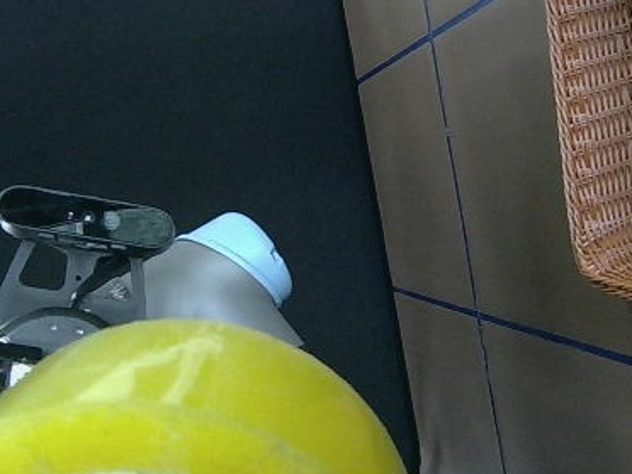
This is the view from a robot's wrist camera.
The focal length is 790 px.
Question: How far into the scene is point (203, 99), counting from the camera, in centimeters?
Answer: approximately 145.1 centimeters

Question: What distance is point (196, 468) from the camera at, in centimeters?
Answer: approximately 10.9 centimeters

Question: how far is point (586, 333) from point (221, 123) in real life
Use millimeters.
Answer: approximately 841 millimeters

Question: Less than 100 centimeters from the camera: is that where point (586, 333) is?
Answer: yes

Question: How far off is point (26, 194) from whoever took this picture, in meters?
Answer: approximately 0.380 meters

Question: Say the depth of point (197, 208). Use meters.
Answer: approximately 1.460 meters

